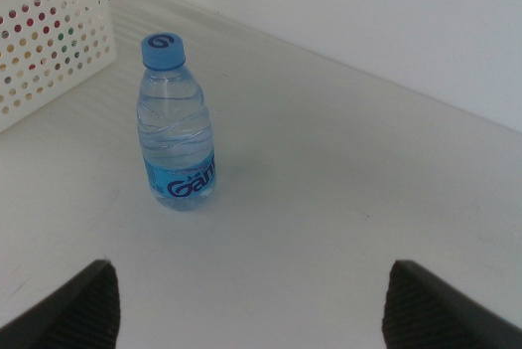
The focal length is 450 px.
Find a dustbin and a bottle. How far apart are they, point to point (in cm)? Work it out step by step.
Dustbin: at (3, 61), depth ≈ 47.0 cm
Bottle: at (176, 131), depth ≈ 35.7 cm
Offset in the image plane ≈ 21.0 cm
Depth offset = 47.0 - 35.7 = 11.3 cm
Distance = sqrt(offset in the image plane^2 + depth offset^2) = sqrt(21.0^2 + 11.3^2) = 23.8 cm
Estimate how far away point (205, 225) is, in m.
0.415
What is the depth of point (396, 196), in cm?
43.4
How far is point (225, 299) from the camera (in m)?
0.361
